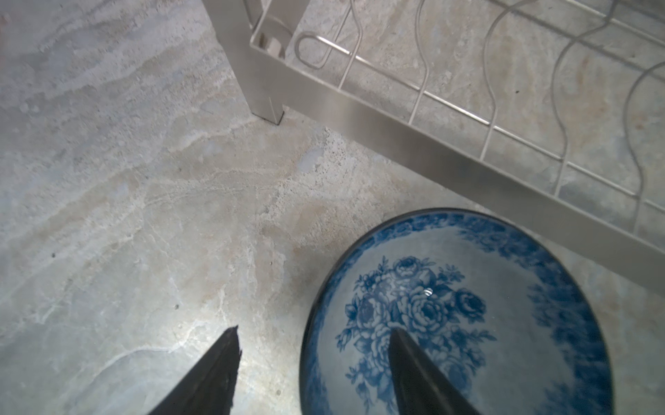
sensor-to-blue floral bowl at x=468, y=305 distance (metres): 0.134
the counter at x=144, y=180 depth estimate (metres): 0.150
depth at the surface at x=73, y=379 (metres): 0.136
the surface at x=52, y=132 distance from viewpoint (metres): 0.153
